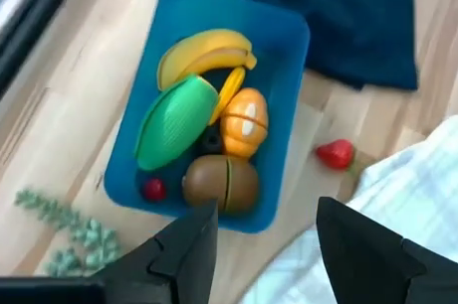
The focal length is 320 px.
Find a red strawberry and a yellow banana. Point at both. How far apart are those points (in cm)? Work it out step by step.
Red strawberry: pixel (336, 153), depth: about 30.4 cm
Yellow banana: pixel (216, 49), depth: about 29.2 cm
Offset across the image: about 14.6 cm
Depth offset = 30.4 - 29.2 = 1.2 cm
Straight-line distance = sqrt(offset across the image^2 + depth offset^2) = sqrt(14.6^2 + 1.2^2) = 14.6 cm
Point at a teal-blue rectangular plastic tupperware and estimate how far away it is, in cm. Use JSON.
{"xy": [196, 9], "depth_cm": 28.5}
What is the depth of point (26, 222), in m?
0.268
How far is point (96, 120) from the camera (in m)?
0.294
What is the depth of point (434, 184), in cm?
32.1
